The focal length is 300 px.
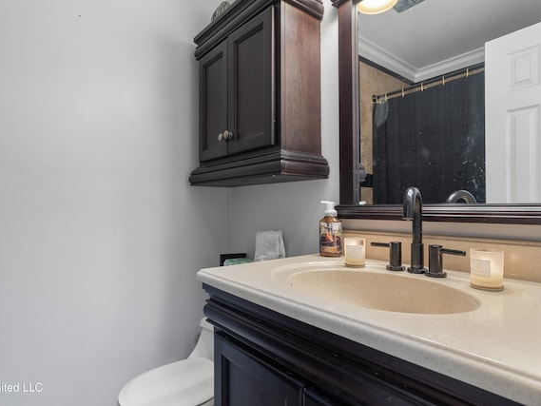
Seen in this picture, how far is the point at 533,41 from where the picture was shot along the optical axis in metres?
0.79

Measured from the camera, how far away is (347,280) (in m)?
0.90

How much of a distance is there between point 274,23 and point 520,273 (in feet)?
3.44

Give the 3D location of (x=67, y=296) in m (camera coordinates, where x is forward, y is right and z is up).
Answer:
(1.22, -0.83, -0.38)

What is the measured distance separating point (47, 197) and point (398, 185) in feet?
4.39

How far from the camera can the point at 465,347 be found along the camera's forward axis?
0.39 metres

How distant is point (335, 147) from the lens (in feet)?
3.90

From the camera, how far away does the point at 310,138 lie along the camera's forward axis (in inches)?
44.8

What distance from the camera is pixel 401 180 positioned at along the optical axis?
106 cm

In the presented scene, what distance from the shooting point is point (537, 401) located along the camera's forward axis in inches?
12.3

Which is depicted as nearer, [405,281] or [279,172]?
[405,281]

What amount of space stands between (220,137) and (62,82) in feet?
2.21

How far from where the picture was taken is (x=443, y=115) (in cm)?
95

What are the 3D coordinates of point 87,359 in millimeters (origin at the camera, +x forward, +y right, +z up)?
(1263, -769, -660)

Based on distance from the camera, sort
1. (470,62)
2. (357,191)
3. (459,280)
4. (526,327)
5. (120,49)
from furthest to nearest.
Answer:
1. (120,49)
2. (357,191)
3. (470,62)
4. (459,280)
5. (526,327)

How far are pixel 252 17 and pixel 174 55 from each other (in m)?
0.56

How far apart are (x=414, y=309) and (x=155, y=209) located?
45.8 inches

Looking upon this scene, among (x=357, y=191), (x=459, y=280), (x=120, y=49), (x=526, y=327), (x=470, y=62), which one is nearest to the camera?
(x=526, y=327)

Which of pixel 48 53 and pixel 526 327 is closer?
pixel 526 327

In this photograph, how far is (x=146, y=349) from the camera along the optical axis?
4.65 feet

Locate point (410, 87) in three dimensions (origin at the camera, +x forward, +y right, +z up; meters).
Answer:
(1.04, 0.47, 0.39)

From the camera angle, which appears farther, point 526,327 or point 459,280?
point 459,280

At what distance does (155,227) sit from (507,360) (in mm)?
1380
